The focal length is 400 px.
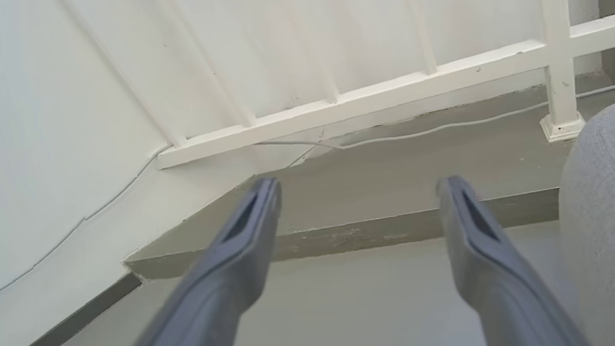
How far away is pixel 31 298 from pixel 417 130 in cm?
94.0

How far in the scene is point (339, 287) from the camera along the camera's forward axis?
73.3 cm

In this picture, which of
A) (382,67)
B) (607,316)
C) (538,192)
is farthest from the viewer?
(382,67)

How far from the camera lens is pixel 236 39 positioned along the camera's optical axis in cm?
96.1

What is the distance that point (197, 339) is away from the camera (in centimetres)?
6.9

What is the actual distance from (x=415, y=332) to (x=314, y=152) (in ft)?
1.78

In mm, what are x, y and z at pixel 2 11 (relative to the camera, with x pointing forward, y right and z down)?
(742, -550, -292)

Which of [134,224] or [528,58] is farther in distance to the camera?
[134,224]

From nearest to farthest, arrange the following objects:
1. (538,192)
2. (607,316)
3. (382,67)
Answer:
(607,316)
(538,192)
(382,67)

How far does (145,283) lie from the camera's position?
40.62 inches

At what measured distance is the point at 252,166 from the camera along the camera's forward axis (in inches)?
42.37

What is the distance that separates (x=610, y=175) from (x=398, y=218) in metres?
0.43

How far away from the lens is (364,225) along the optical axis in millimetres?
745

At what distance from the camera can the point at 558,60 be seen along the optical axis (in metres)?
0.60

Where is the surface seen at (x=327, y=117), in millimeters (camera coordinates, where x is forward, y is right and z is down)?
(773, 41, -109)

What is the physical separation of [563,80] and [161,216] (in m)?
0.91

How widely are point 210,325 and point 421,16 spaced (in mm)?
653

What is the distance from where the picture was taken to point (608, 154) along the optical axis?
30.8 cm

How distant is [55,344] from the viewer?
98.8 cm

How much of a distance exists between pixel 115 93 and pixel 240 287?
2.954 ft

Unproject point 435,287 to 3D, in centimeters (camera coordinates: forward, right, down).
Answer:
(64.1, 21.0, 18.8)

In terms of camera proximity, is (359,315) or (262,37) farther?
(262,37)
